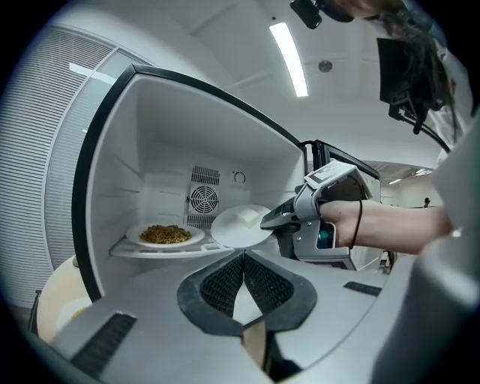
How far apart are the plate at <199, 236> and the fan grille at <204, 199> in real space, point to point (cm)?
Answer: The plate at <199, 236> and the fan grille at <204, 199> are 14.1 cm apart.
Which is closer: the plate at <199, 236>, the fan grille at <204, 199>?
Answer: The nearer to the camera, of the plate at <199, 236> and the fan grille at <204, 199>, is the plate.
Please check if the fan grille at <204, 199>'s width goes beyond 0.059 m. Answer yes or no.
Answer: Yes
